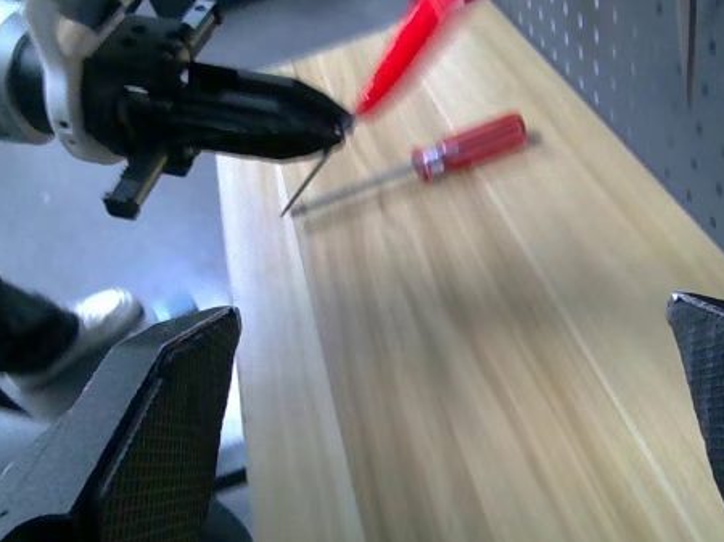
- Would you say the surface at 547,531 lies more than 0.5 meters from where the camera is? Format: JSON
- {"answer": false}
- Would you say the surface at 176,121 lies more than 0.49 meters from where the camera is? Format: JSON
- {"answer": false}
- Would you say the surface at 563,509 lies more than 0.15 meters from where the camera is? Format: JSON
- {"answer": true}
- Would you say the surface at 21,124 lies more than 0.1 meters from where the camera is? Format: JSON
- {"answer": true}
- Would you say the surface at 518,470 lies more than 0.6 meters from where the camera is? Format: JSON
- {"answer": false}
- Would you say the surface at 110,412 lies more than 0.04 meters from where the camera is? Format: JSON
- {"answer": true}
